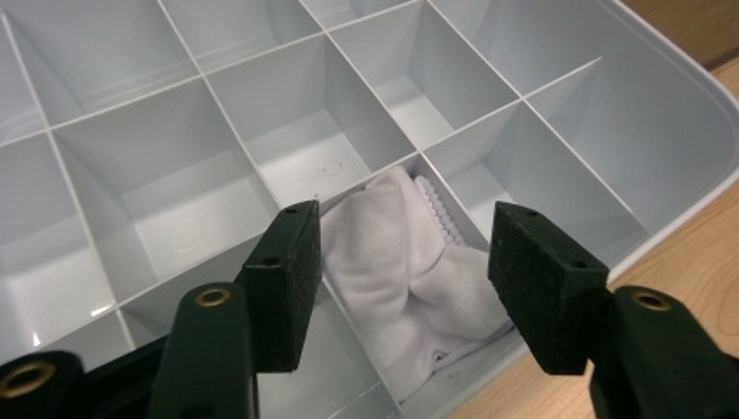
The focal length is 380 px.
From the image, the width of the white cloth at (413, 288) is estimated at 0.072 m.
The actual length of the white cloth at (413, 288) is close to 0.112 m.
